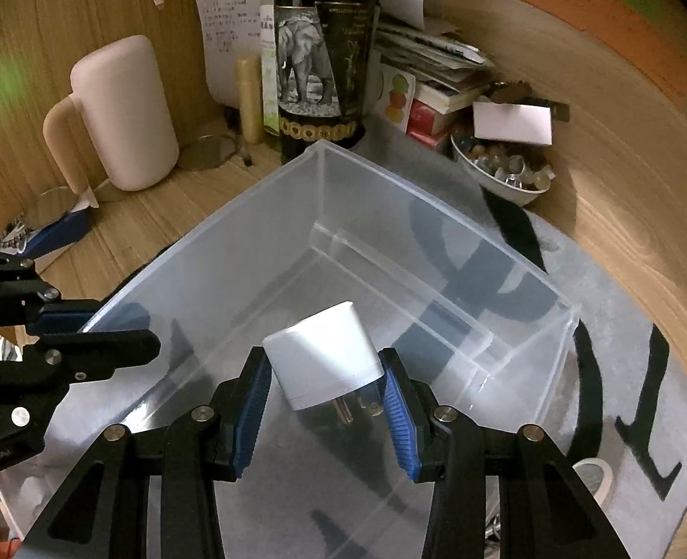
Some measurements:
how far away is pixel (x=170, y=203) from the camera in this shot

around 0.246 m

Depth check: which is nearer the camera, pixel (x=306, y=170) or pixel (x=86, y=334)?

pixel (x=86, y=334)

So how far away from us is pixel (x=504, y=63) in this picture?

around 0.220 m

